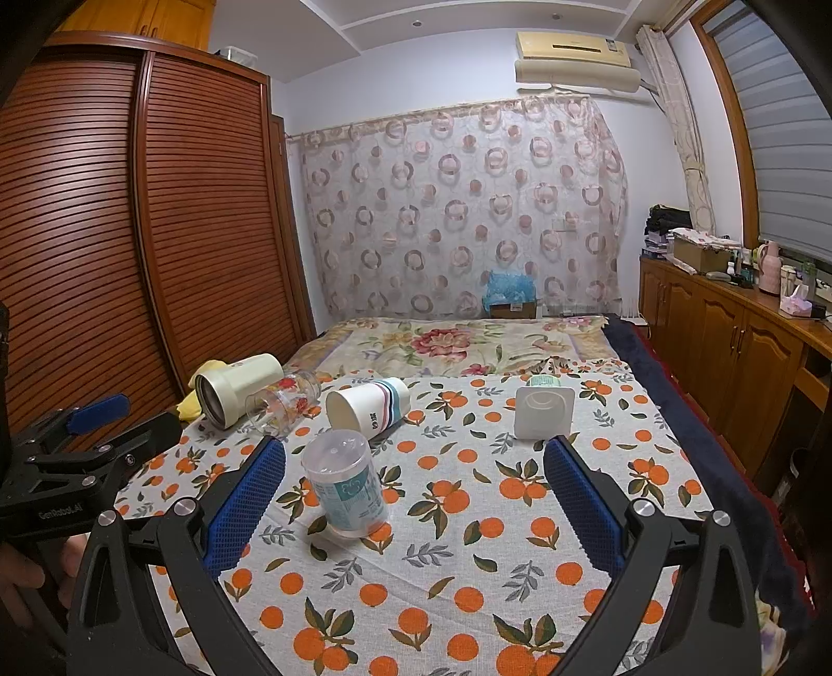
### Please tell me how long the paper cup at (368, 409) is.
10.0 cm

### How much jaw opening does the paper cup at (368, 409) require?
5.9 cm

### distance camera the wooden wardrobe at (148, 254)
68.1 cm

